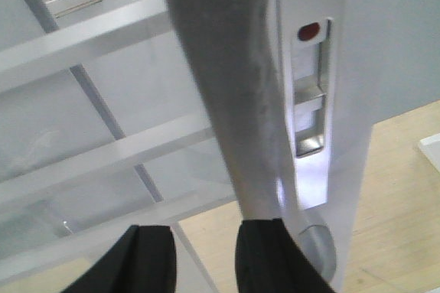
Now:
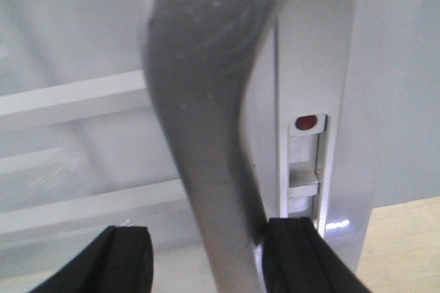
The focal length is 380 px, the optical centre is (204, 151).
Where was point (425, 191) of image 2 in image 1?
[391, 110]
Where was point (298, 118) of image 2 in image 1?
moved
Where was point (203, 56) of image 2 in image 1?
out of view
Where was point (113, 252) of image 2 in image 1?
on the gripper
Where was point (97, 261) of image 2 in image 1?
on the gripper
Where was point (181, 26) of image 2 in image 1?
out of view
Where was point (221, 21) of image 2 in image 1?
out of view
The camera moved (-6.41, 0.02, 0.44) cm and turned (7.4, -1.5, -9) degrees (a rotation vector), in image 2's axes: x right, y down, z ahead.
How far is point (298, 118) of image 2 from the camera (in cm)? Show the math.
Same point in image 1: it moved, so can't triangulate
Depth ≈ 18.8 cm
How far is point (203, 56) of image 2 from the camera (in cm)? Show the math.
Same point in image 1: out of view, so can't triangulate
Depth ≈ 7.1 cm
